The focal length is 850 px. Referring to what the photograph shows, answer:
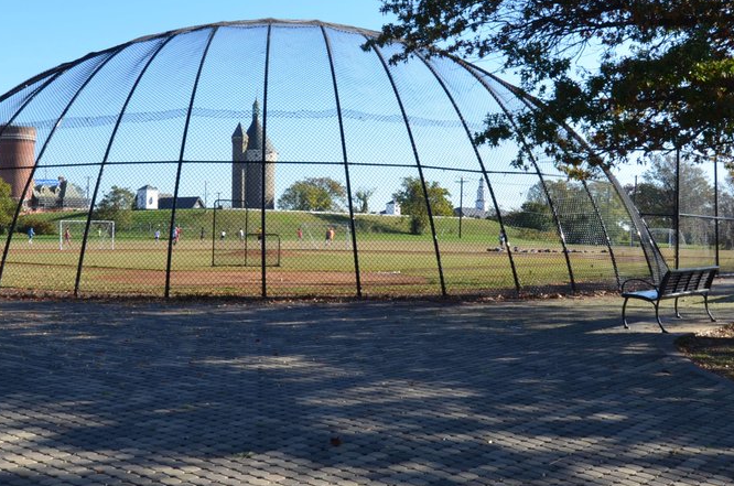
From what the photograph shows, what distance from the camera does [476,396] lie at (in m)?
7.84

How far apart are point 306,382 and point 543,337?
432 cm

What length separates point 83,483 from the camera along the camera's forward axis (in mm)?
5095

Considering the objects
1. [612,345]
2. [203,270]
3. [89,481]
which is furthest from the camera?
[203,270]

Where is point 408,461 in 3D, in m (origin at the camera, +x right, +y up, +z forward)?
(0.27, -1.44, 5.79)

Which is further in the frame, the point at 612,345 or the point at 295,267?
the point at 295,267

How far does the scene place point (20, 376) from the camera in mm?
8214

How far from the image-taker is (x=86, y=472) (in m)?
5.31

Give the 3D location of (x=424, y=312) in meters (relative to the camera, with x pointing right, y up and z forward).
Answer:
(0.92, -1.11, 13.99)

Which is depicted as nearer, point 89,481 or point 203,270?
point 89,481

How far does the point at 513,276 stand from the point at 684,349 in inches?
284

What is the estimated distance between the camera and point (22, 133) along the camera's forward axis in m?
16.4

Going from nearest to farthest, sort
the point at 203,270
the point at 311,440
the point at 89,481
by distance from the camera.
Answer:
the point at 89,481 < the point at 311,440 < the point at 203,270

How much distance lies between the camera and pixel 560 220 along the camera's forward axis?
17.6 metres

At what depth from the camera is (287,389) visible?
7.91 m

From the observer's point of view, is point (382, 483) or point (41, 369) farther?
point (41, 369)

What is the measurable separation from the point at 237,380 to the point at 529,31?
6.41 metres

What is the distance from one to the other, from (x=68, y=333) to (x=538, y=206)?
33.0 feet

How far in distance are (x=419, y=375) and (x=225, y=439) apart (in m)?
3.03

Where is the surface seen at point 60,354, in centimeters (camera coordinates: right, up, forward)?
(-346, -125, 949)

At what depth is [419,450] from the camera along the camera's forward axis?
606cm

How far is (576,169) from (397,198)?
130 inches

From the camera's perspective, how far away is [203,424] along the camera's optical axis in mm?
6540
